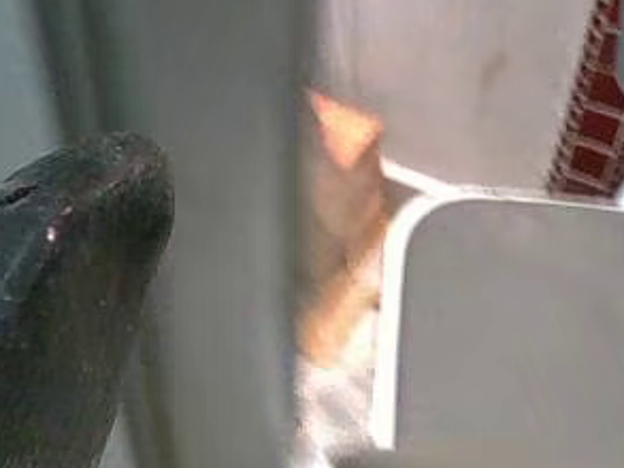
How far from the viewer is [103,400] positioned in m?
0.09

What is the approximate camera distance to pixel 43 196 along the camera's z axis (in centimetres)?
8.1

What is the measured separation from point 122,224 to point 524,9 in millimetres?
842

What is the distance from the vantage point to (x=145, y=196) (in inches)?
3.89

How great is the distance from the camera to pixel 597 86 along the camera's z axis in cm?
85.9

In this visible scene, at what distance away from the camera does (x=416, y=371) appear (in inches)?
20.64

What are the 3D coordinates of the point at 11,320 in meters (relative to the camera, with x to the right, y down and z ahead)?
(-0.022, 0.006, 0.067)

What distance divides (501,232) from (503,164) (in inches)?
16.96

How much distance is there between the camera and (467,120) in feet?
3.26

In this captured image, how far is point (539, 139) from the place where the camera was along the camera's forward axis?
0.96 m

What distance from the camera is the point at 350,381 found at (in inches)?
39.44

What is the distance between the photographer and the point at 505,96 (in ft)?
3.10

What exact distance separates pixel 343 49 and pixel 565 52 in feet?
0.87

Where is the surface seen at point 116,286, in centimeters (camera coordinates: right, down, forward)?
(-2.0, 0.5, 9.1)

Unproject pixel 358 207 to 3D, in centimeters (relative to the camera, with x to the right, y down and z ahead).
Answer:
(5.6, -3.4, 103.6)
